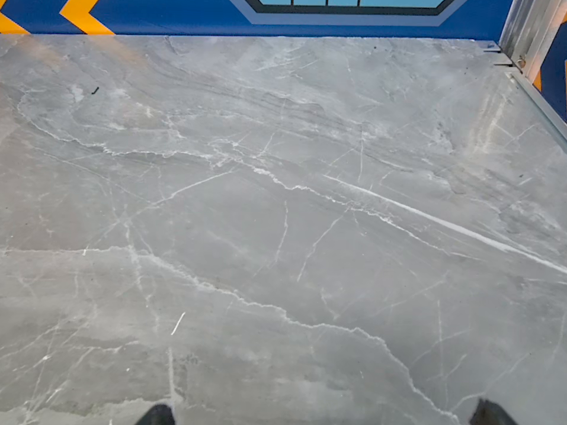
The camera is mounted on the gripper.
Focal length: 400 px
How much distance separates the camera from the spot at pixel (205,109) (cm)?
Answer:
32.0cm
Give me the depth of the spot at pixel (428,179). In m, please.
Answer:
0.269m
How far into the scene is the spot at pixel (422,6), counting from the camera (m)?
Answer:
0.426m
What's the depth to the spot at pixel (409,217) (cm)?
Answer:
24.7cm
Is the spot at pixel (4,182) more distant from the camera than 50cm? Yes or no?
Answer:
no
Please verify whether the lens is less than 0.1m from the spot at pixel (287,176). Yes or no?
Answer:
no
